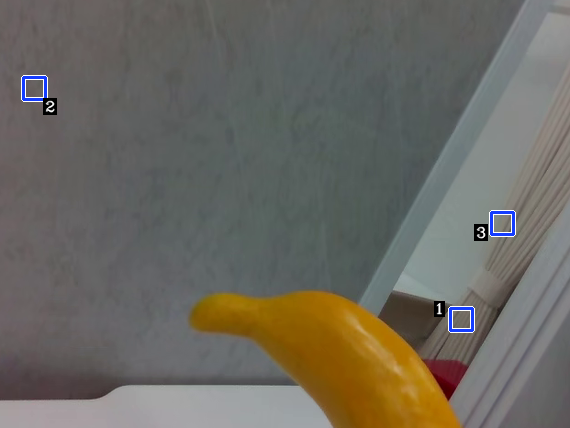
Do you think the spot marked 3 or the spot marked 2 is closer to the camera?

the spot marked 2

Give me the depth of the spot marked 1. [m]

about 3.197 meters

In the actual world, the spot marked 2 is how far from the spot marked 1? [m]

about 3.057 meters

